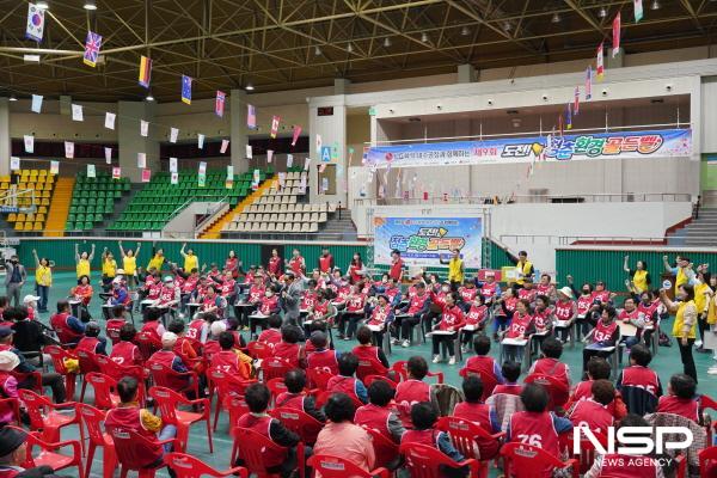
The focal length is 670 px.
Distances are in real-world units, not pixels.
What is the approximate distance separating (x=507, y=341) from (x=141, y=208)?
30.2 m

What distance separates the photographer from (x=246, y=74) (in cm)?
3688

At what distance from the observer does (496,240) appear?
82.5 feet

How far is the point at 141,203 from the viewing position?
124 feet

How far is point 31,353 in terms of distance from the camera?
10406 mm

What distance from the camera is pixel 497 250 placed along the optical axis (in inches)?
978

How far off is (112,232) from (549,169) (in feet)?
73.3

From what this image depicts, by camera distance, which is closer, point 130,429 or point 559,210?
point 130,429

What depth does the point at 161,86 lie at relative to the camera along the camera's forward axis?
39906mm

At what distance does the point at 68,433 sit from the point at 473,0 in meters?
23.0

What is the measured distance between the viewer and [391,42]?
33.1 m

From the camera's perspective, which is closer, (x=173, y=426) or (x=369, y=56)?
(x=173, y=426)

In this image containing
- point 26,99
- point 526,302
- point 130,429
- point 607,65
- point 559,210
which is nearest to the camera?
point 130,429

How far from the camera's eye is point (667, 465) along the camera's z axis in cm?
548

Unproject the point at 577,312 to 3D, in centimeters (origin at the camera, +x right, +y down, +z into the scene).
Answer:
(459, 154, 1397)

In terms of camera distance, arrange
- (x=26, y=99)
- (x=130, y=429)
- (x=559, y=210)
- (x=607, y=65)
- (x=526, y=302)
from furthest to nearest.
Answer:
(x=26, y=99)
(x=607, y=65)
(x=559, y=210)
(x=526, y=302)
(x=130, y=429)

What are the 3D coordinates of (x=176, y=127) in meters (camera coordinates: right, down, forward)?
(-11.44, -7.01, 41.88)

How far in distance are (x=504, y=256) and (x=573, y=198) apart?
6.99 metres

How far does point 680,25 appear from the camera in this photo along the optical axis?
29203mm

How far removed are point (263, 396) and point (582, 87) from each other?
24724 millimetres

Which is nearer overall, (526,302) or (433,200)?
(526,302)

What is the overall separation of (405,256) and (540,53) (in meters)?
13.9

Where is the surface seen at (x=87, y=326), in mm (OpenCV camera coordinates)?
(-4176, 1355, 10297)
